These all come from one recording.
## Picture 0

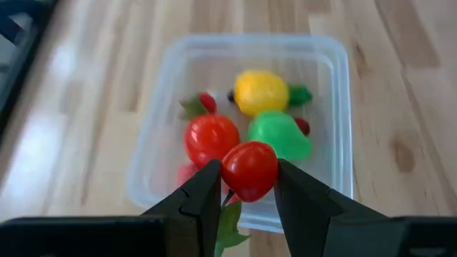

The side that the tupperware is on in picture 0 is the right.
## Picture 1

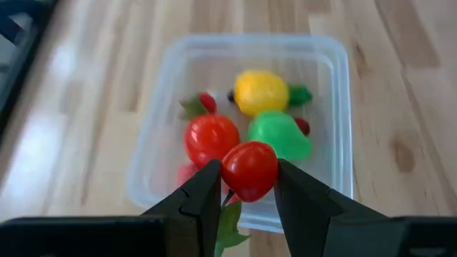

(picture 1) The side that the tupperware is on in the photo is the right.
